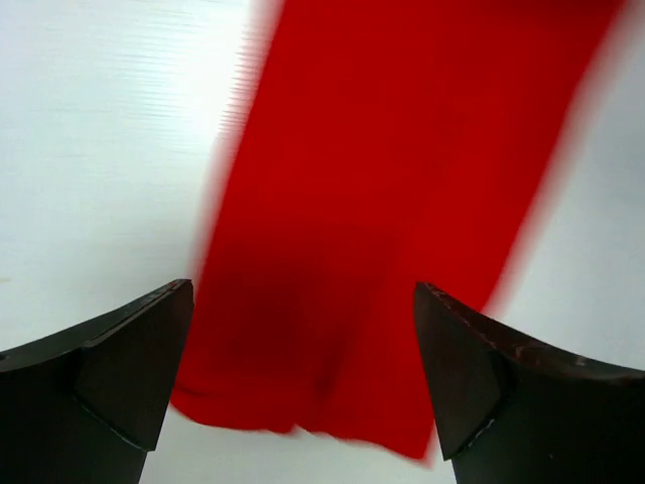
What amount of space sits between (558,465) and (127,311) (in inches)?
4.10

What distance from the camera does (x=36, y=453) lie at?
0.234 ft

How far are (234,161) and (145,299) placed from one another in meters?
0.165

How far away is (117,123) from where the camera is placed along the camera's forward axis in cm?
25.8

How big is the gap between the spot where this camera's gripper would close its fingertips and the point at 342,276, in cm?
14.5

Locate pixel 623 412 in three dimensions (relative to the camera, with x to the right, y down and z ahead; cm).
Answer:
(3.9, 2.1, 4.9)

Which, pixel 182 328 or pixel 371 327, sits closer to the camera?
pixel 182 328

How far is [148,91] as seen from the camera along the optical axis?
0.841ft

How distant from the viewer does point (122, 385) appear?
98 millimetres

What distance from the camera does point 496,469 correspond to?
3.24 inches

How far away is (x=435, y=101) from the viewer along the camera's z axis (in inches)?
10.61

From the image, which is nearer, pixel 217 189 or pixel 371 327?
pixel 217 189

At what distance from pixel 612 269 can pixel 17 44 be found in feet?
1.492

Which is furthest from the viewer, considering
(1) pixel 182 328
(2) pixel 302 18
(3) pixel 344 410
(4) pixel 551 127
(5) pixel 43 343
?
(3) pixel 344 410

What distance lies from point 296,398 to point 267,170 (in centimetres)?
17.6

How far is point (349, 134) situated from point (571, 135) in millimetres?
168

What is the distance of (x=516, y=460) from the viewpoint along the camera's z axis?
7.4 centimetres

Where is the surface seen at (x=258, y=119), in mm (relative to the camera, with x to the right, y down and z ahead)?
(-37, -84, 262)

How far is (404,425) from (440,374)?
0.240 meters

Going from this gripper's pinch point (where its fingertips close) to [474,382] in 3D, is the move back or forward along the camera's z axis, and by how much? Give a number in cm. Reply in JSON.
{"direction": "back", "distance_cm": 5.8}

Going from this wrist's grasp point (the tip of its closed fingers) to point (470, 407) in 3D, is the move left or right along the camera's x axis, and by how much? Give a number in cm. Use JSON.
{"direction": "right", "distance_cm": 4.2}

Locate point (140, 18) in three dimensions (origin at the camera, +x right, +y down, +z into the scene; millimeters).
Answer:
(-110, -144, 247)

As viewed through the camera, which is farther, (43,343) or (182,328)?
(182,328)

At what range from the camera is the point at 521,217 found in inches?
11.61

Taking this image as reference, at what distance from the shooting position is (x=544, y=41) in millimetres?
268

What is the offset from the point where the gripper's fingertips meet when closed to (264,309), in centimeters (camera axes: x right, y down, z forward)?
(-3.2, 3.0, 14.2)

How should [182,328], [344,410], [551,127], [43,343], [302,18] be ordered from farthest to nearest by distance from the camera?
1. [344,410]
2. [551,127]
3. [302,18]
4. [182,328]
5. [43,343]
